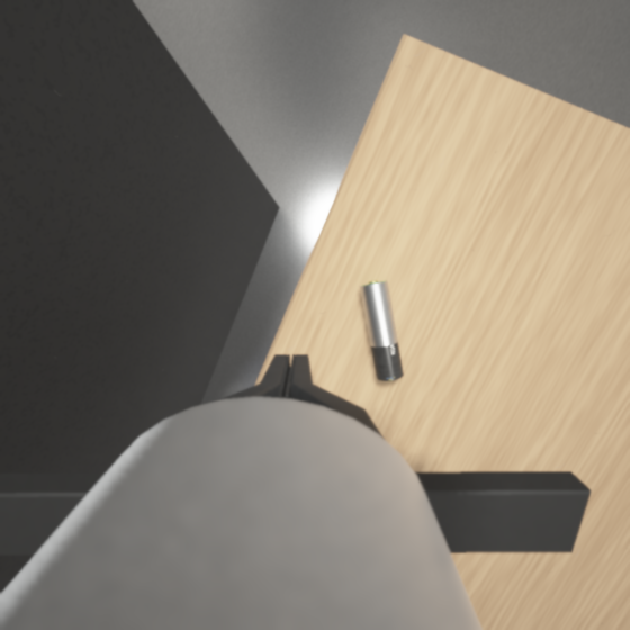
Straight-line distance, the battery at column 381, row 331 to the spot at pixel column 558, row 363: 0.098 meters.
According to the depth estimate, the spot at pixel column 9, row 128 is 0.187 meters from the camera.
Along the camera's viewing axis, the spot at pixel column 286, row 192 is 0.827 meters out.
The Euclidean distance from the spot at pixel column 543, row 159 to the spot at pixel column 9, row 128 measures 0.313 meters.
